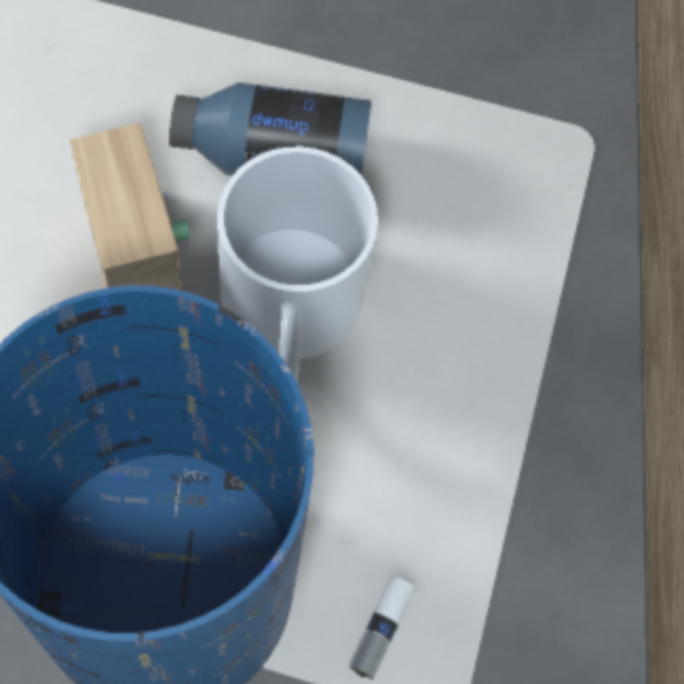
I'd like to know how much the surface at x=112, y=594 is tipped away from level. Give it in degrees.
0
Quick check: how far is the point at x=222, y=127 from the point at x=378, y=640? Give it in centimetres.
28
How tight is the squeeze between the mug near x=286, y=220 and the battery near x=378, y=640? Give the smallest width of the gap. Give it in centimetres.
10
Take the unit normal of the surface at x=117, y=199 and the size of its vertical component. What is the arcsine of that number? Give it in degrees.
90
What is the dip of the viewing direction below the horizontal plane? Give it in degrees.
69
